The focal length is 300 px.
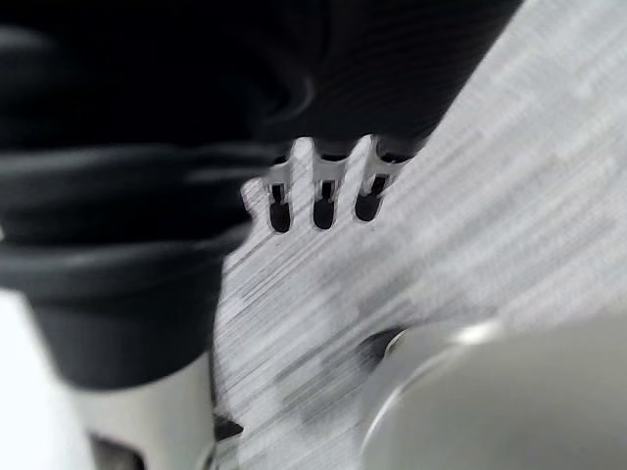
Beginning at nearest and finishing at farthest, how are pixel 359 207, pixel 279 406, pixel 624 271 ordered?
1. pixel 359 207
2. pixel 624 271
3. pixel 279 406

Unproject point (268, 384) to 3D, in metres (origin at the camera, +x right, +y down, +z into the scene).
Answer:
(-0.077, 0.293, 0.626)

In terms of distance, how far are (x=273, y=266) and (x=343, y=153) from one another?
1.940 feet

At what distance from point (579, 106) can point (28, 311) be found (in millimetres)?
706

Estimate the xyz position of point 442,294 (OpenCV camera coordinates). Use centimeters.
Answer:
(24.2, 8.5, 52.2)

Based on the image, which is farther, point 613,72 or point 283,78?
point 613,72

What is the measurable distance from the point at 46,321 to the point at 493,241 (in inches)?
22.96

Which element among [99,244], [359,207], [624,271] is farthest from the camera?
[624,271]

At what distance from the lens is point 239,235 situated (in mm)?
64

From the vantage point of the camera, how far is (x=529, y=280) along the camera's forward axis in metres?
0.48

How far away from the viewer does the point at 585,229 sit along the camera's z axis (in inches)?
18.06

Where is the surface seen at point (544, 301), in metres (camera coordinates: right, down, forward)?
(0.378, 0.087, 0.466)

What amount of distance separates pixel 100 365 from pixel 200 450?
1.24 inches

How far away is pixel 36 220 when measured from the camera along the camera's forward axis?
4.4 cm

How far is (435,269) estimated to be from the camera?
532 millimetres

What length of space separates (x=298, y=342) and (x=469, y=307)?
0.33m

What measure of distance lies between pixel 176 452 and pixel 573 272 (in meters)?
0.59

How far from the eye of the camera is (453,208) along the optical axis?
21.07 inches

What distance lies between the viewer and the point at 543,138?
0.50 meters

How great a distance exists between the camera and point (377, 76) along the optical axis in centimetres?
5.0

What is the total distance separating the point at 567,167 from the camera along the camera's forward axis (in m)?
0.48

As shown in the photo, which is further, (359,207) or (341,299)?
(341,299)

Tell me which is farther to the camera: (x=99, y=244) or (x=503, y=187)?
(x=503, y=187)
